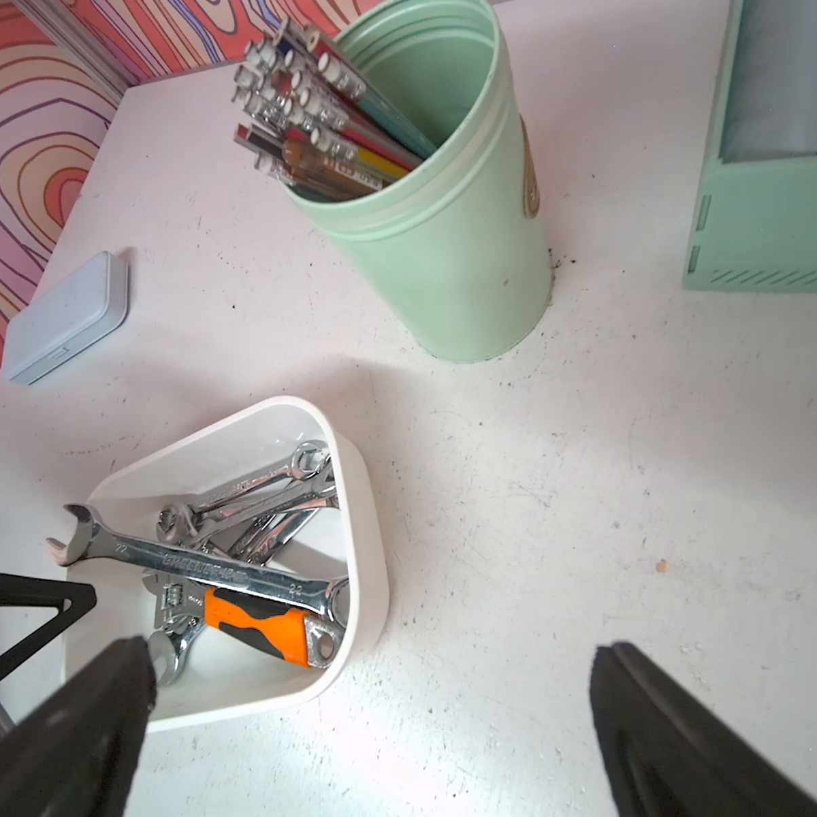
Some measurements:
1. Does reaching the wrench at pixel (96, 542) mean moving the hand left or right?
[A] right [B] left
B
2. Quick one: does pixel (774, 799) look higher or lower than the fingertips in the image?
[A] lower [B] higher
A
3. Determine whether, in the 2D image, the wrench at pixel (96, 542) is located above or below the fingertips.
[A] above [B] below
A
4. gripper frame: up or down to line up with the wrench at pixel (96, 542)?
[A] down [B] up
A
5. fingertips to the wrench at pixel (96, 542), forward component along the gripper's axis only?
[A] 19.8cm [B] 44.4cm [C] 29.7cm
A
